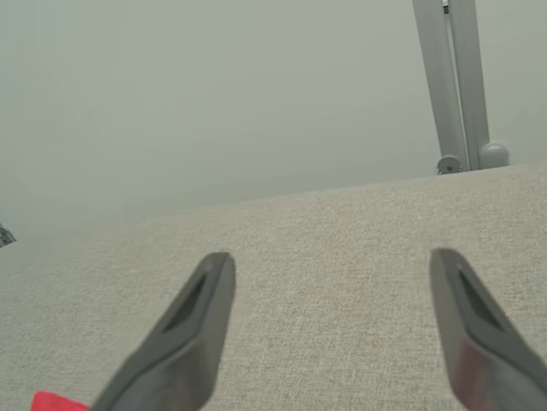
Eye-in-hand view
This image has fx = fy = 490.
### What's the camera depth reading for the spot at (380,189)?
The spot at (380,189) has a depth from the camera of 409 millimetres.

### Distance of the spot at (21,371) from camera < 230 millimetres?
No

### Tell me the distance from the viewpoint to the spot at (335,404).
Measured from the camera, the spot at (335,404) is 233 millimetres away.

### What distance separates the spot at (113,256) from the camera?
The range from the camera to the spot at (113,256) is 457 millimetres.

### Give me the range from the camera to the spot at (294,393).
The spot at (294,393) sits 247 millimetres from the camera.

### What's the spatial distance between the spot at (380,189) and the spot at (216,5)?
Going straight from the spot at (380,189) to the spot at (216,5) covers 372 millimetres.

### Is the spot at (216,5) more remote from the camera than the spot at (102,156)?
No

### I'd like to know the distance between the spot at (21,371) and the spot at (113,256).
A straight line from the spot at (21,371) to the spot at (113,256) would be 131 millimetres long.

